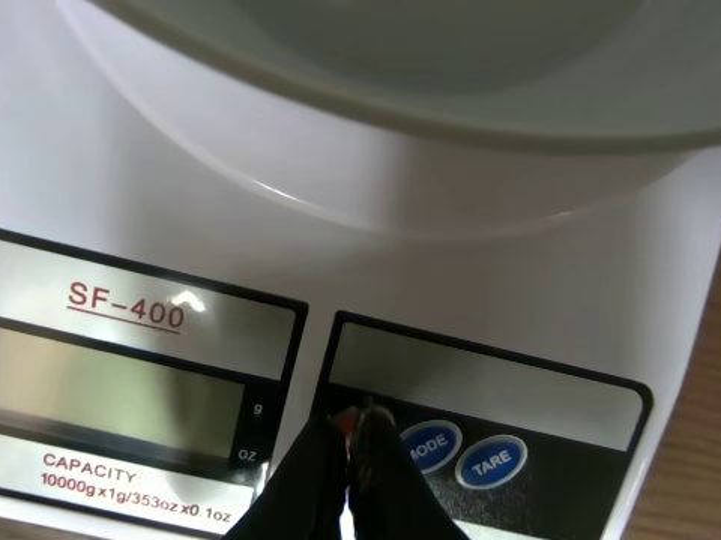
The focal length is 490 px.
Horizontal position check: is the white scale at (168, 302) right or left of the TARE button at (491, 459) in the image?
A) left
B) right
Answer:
A) left
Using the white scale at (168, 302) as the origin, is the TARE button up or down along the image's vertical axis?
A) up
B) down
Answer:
B) down
